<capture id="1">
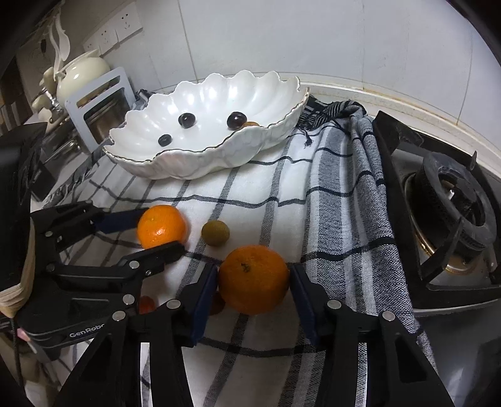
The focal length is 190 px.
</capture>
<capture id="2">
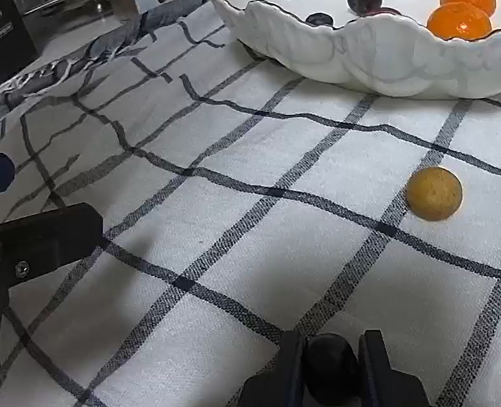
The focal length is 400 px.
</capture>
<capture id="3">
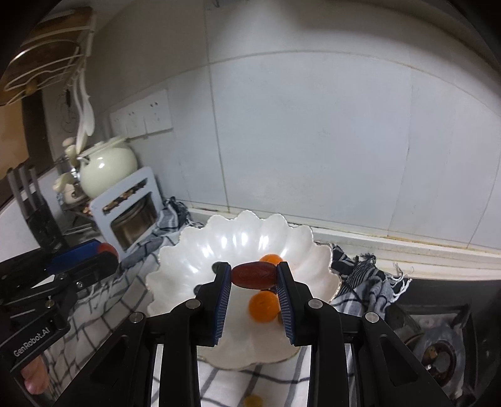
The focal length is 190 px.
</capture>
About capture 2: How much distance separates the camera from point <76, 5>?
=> Maybe 51.9 centimetres.
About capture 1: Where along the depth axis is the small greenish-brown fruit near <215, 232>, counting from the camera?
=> Somewhere near 15.1 centimetres.
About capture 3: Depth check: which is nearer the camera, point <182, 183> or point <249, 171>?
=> That's point <249, 171>.
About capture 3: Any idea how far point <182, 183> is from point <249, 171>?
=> Around 18.1 centimetres, point to point.
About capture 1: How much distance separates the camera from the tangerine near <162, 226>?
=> Looks like 14.1 centimetres.
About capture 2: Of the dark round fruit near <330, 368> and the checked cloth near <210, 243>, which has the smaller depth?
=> Should be the dark round fruit.
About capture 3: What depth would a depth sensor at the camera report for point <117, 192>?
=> 32.3 centimetres from the camera.
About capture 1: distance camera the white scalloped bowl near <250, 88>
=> Depth: 29.4 centimetres.
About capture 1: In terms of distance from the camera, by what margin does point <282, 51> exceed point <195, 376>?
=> Point <282, 51> sits 15.5 centimetres further back.
